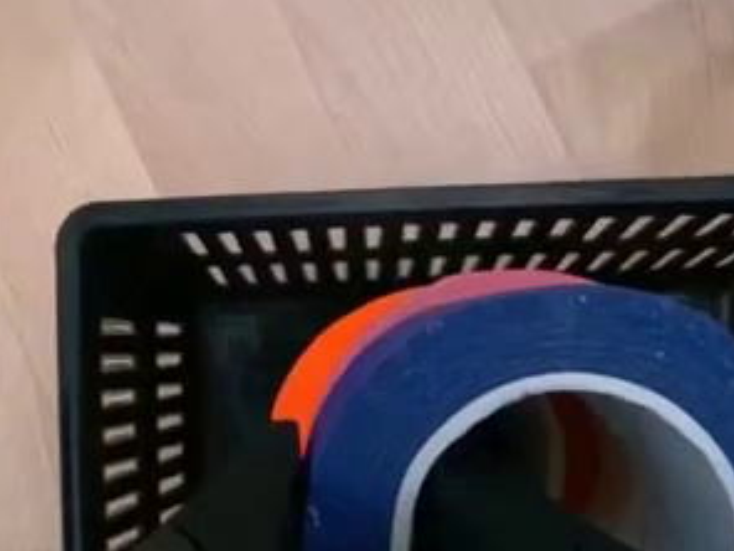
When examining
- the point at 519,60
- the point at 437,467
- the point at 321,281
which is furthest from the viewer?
the point at 519,60

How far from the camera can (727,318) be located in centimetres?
19.3

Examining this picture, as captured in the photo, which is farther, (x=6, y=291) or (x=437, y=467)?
(x=6, y=291)

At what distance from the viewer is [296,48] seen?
0.20 metres

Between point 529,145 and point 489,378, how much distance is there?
4.67 inches

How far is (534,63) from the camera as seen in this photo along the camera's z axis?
0.650ft

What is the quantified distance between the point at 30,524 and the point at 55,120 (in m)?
0.10

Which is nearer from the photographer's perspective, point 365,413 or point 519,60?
point 365,413

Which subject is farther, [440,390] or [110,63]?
[110,63]

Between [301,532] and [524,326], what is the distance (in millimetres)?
33

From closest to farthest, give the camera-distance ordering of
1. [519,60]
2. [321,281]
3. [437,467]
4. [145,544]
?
1. [145,544]
2. [437,467]
3. [321,281]
4. [519,60]

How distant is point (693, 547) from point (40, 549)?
151mm

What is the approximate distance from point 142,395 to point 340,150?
0.250 feet

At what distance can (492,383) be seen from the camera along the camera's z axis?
88mm

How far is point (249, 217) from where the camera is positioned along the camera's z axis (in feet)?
0.45

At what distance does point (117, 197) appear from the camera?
7.58 inches

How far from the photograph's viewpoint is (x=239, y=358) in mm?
188

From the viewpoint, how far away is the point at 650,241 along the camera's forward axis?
160 mm

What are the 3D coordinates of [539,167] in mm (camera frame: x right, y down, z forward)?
(40, -25, 196)

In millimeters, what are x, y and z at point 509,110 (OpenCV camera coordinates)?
(33, -39, 197)

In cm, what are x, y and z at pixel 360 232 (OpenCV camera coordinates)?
(-0.1, -0.8, 14.5)

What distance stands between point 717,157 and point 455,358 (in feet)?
0.44

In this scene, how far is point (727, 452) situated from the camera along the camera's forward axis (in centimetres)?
8.8
